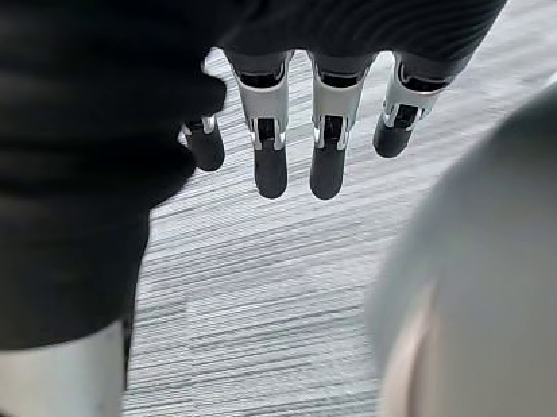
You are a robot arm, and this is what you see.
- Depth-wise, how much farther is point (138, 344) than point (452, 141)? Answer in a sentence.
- Point (138, 344) is farther by 12.3 cm.
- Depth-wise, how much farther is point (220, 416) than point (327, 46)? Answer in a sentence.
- Point (220, 416) is farther by 53.9 cm.
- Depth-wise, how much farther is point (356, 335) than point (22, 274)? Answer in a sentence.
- Point (356, 335) is farther by 51.7 cm.
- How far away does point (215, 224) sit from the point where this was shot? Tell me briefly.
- Roughly 71.6 cm.
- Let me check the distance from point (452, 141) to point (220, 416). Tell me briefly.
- Best guess: 53.9 cm.
